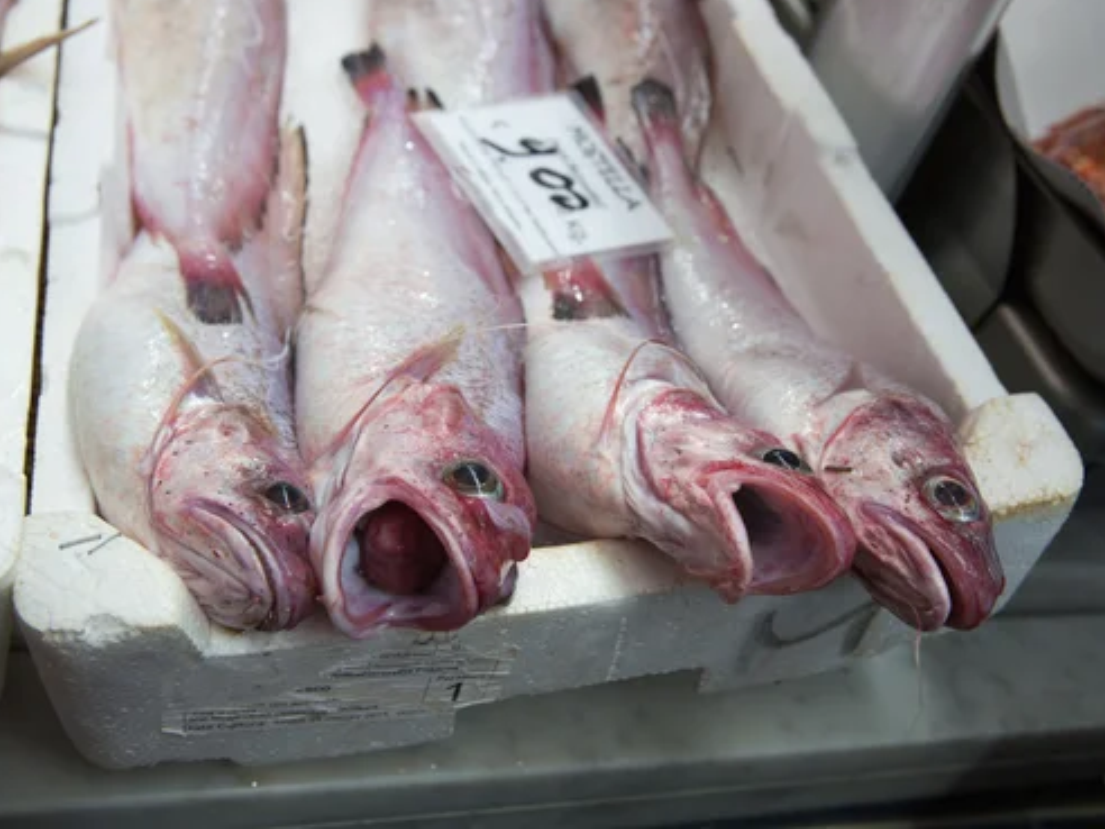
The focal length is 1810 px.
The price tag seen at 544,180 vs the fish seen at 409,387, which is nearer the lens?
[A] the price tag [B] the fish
B
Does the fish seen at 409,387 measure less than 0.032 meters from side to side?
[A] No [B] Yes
A
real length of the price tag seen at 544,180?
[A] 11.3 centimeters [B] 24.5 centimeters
A
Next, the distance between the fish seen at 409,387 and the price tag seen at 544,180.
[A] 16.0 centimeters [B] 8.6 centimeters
A
